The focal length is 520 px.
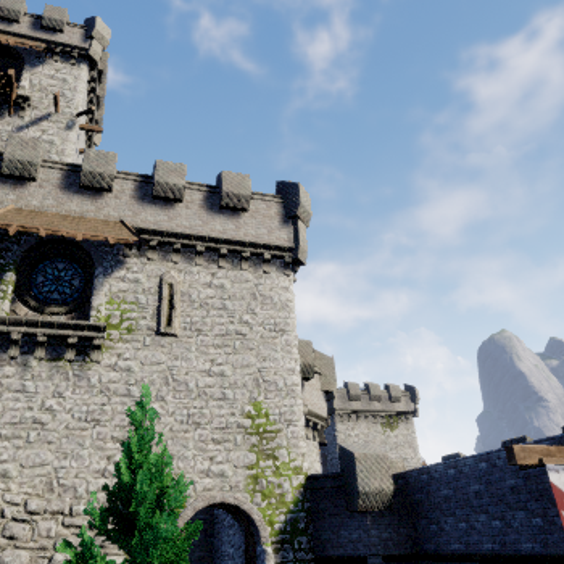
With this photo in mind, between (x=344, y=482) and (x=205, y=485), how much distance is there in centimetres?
487

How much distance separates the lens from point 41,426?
17.1 m

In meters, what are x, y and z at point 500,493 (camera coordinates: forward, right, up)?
(15.23, 6.00, -5.82)

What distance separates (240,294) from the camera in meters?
21.8

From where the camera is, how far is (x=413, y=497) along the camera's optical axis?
18.9 meters

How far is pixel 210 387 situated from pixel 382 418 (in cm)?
4208

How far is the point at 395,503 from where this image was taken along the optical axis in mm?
18965

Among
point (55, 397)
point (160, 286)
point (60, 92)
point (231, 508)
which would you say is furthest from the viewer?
point (60, 92)

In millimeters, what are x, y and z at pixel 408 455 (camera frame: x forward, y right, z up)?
(57479, 13237, -18217)

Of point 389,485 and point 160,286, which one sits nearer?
point 389,485

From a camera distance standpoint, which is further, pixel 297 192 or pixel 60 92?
pixel 60 92

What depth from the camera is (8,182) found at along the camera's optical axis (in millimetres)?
19773

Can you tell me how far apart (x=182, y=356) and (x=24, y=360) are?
555 cm

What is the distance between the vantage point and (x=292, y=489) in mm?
19181

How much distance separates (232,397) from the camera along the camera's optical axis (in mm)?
19814

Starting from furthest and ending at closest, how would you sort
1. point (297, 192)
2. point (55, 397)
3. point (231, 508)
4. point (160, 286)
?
point (297, 192) → point (160, 286) → point (231, 508) → point (55, 397)

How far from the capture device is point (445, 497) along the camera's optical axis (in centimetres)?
1735

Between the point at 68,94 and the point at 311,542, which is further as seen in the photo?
the point at 68,94

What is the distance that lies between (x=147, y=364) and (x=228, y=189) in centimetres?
847

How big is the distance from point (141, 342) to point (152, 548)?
10758 millimetres

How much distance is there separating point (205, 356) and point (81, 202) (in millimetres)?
8106

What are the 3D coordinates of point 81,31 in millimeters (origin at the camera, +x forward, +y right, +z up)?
(31429, -13015, 16213)

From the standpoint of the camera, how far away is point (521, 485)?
1456 cm
